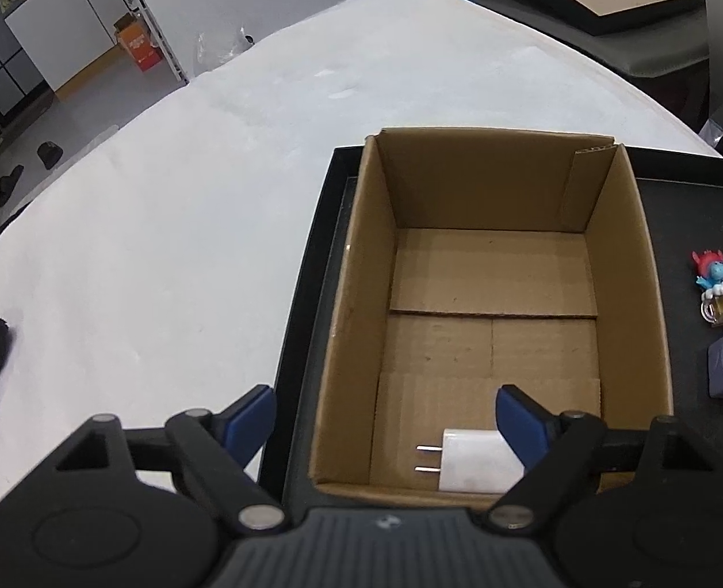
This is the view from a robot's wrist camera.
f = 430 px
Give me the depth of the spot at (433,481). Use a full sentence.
The distance from the camera to the spot at (433,481) is 230 mm.
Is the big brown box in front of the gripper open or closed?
open at the top
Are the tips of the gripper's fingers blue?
Yes, both fingertips are dark blue.
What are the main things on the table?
a black tray, a cardboard box, a white charger, a small colourful trinket
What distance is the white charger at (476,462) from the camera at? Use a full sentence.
The white charger at (476,462) has a depth from the camera of 214 mm.
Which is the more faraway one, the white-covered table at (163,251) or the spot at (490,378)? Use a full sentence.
In this photo, of the white-covered table at (163,251) and the spot at (490,378), the more distant one is the white-covered table at (163,251).
